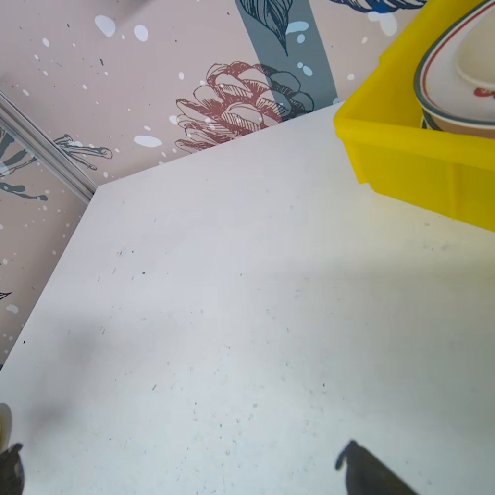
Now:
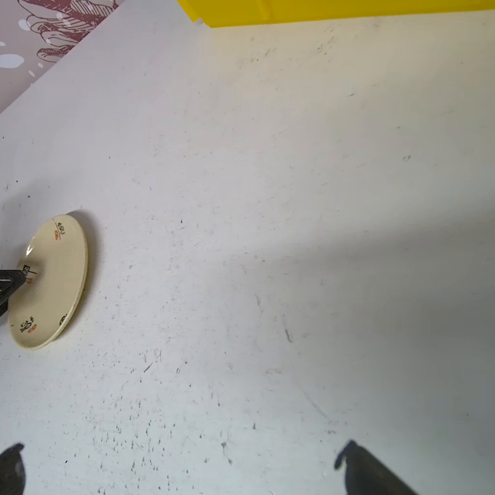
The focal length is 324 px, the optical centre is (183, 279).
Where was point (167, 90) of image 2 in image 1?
[316, 234]
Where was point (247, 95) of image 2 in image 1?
[417, 282]
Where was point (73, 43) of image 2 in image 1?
[213, 142]
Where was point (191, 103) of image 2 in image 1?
[344, 259]
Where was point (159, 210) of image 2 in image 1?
[295, 358]
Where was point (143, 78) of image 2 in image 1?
[288, 209]
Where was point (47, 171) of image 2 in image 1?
[167, 256]
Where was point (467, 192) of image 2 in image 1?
out of view
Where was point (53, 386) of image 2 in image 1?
[144, 494]
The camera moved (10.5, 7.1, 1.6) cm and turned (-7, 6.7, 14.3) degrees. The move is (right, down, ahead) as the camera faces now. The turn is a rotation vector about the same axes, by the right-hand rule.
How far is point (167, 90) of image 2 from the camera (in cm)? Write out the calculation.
Match in image 1: (316, 234)
Lens distortion: small, but non-square pixels can throw off triangulation
Estimated depth ≈ 35.9 cm
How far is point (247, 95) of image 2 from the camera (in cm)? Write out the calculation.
Match in image 1: (417, 282)
Lens distortion: small, but non-square pixels can throw off triangulation
Estimated depth ≈ 28.6 cm
